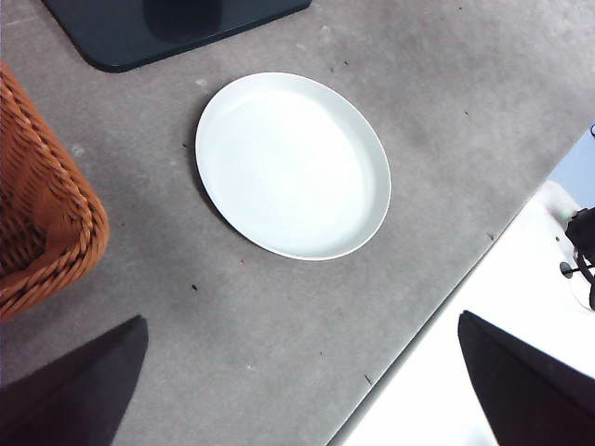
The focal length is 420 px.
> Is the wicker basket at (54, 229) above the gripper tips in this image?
Yes.
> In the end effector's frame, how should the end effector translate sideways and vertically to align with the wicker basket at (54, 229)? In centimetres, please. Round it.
In the tool frame, pointing the fingers straight at the wicker basket at (54, 229) calls for a shift of 16 cm to the left and 3 cm down.
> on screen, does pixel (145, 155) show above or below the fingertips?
Pixel (145, 155) appears above the fingertips in the picture.
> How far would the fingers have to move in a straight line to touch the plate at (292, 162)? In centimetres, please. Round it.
The fingertips are 28 cm from the plate at (292, 162).
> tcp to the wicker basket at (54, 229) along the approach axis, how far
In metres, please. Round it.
Roughly 0.14 m ahead of the tips.
